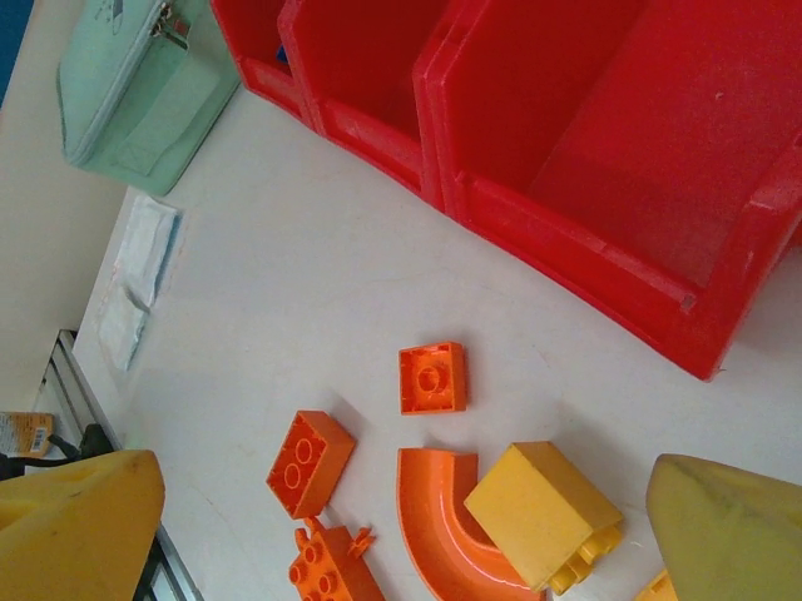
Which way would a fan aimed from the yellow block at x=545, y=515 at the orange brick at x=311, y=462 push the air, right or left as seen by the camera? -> left
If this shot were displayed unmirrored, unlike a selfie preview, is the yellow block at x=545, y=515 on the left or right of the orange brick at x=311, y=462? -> right
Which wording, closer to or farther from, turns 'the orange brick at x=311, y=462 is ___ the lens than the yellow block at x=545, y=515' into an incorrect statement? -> closer to
